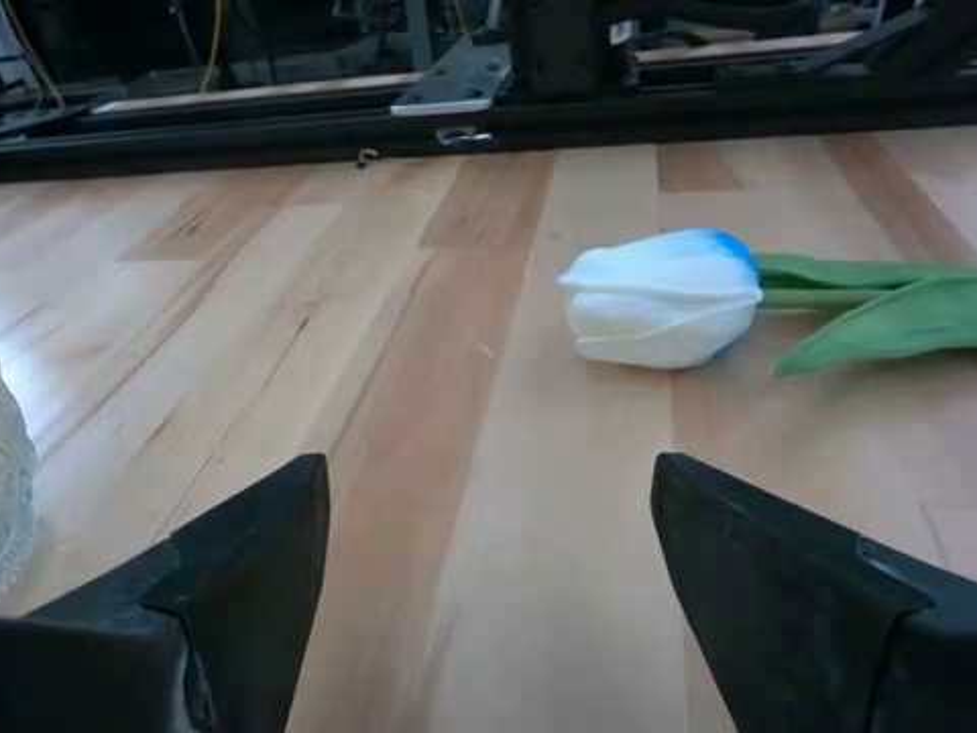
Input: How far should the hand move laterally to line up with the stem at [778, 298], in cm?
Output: Right by 8.1 centimeters.
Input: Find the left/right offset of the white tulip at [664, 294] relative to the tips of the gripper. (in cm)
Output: Right by 4.3 centimeters.
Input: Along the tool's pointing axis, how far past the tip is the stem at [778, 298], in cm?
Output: About 7.3 centimeters.
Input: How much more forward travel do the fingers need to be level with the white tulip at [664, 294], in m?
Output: About 0.050 meters.
